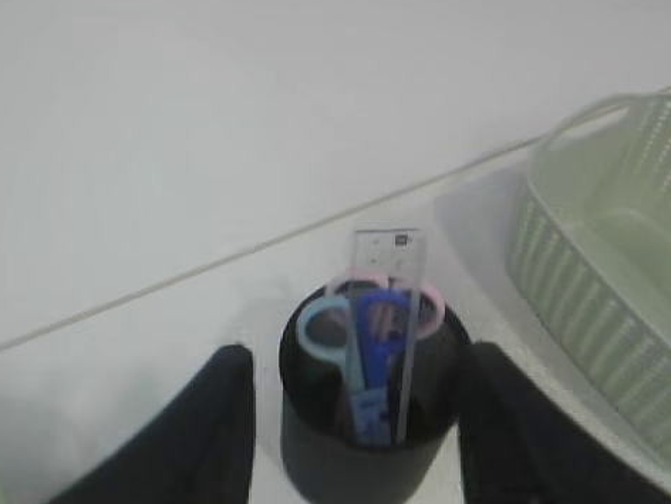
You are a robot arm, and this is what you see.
Operator: Which one is closer to the lens, the point at (344, 452) or the point at (95, 117), in this image?
1: the point at (95, 117)
2: the point at (344, 452)
Robot: 2
Operator: dist the point at (287, 23) to the point at (471, 190)?
1: 12.7 centimetres
2: 22.0 centimetres
Robot: 2
Operator: Can you measure the point at (344, 452) to the point at (165, 242)?
1: 31.9 centimetres
2: 48.2 centimetres
3: 21.1 centimetres
Robot: 3
Operator: i need the depth for the point at (303, 104)
1: 52.3 centimetres
2: 17.1 centimetres
3: 9.8 centimetres
4: 29.9 centimetres
Robot: 1
Operator: Which object, the point at (243, 333) or the point at (471, 190), has more distance to the camera?
1: the point at (471, 190)
2: the point at (243, 333)
Robot: 1
